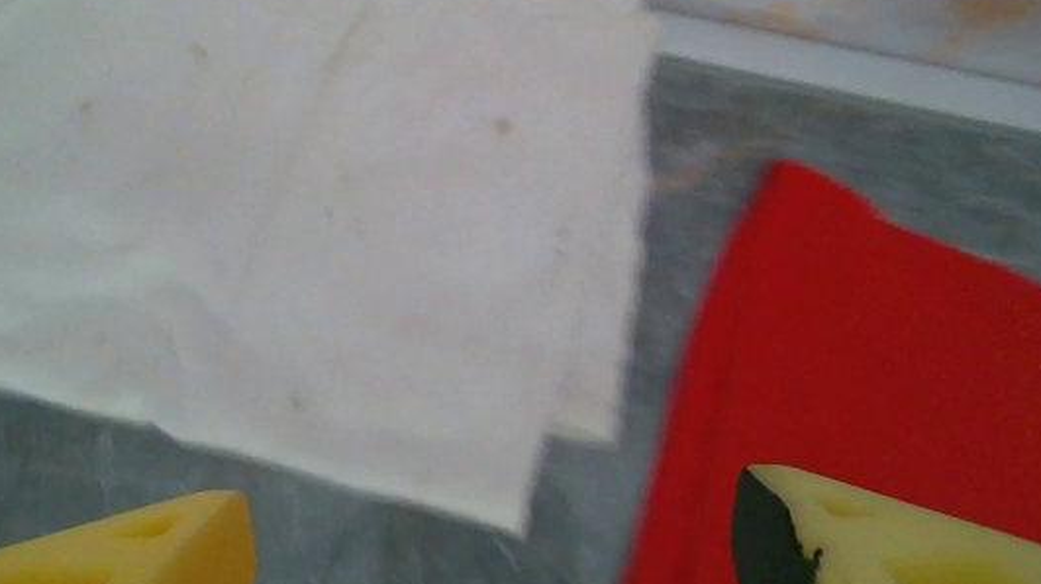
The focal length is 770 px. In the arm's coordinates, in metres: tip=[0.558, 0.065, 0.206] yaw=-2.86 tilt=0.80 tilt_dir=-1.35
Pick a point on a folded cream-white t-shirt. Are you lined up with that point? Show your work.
Folded cream-white t-shirt: at (275, 183)
Going straight down, the gripper lands at: (464, 507)
Gap right in the picture: about -0.070 m
Gap up in the picture: about 0.113 m
Picture right, in the arm's axes = (cos(yaw), sin(yaw)) = (cos(-2.86), sin(-2.86)) = (-0.961, -0.278)
Picture up, in the arm's axes = (-sin(yaw), cos(yaw)) = (0.278, -0.961)
Move = gap right * picture right + gap up * picture up = -0.070 * (-0.961, -0.278) + 0.113 * (0.278, -0.961) = (0.099, -0.089) m
New position = tip + move = (0.558, 0.065) + (0.099, -0.089) = (0.657, -0.024) m
Distance to move = sqrt(0.099^2 + (-0.089)^2) = 0.133 m
Lined up (within 0.02 m)? 0.133 >= 0.02, so no
